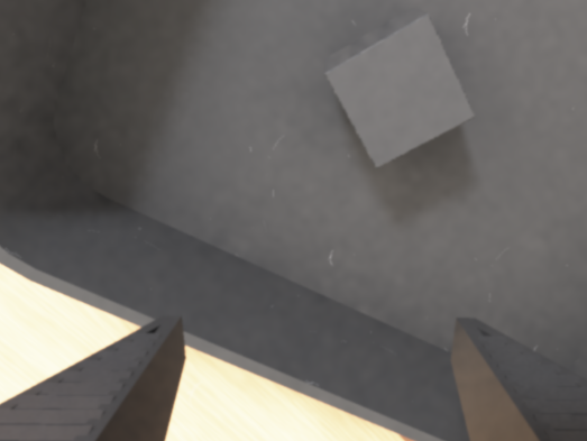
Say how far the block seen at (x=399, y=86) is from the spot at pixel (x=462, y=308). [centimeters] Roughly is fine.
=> 13 cm
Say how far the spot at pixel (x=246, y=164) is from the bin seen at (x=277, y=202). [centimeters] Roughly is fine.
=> 2 cm
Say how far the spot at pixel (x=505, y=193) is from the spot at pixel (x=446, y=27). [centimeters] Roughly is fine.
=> 8 cm
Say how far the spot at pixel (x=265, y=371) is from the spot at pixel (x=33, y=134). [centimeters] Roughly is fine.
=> 13 cm
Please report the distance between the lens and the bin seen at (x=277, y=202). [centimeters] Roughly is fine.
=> 26 cm
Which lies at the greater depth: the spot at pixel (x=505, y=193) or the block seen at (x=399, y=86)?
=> the spot at pixel (x=505, y=193)
